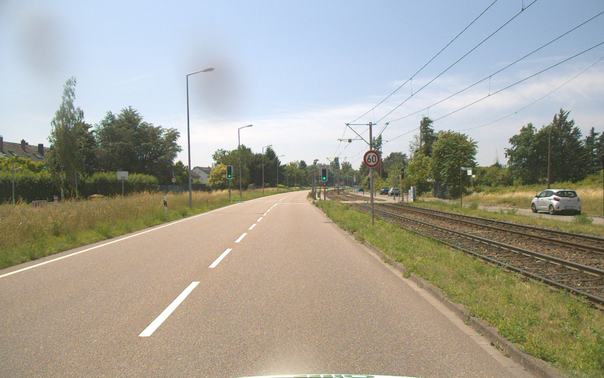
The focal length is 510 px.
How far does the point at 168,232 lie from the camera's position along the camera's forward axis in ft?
55.1

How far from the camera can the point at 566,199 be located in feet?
99.3

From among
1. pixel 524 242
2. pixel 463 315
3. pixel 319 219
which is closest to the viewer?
pixel 463 315

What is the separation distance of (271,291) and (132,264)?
395 cm

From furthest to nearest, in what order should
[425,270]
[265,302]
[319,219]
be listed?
1. [319,219]
2. [425,270]
3. [265,302]

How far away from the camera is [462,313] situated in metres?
6.02

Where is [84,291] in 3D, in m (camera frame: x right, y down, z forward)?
(-3.19, 1.45, 7.30)

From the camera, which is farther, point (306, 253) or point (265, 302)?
point (306, 253)

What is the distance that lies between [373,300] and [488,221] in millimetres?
19196

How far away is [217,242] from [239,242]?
23.5 inches

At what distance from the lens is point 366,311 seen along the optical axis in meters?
6.07

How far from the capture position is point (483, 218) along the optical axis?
85.4 ft

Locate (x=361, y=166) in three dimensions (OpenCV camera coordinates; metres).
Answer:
(1.96, -0.67, 18.29)

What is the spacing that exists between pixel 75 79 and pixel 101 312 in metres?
47.9

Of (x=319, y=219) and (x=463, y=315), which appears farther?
(x=319, y=219)

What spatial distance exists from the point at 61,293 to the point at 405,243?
23.1 ft

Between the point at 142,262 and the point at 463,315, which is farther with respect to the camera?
the point at 142,262

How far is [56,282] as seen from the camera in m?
8.08

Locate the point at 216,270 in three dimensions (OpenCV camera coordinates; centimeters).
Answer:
(-160, 143, 901)

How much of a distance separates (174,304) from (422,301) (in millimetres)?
3209

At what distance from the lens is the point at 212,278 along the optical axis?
829 cm

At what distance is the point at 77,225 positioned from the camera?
54.7 ft

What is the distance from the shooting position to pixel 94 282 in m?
8.13
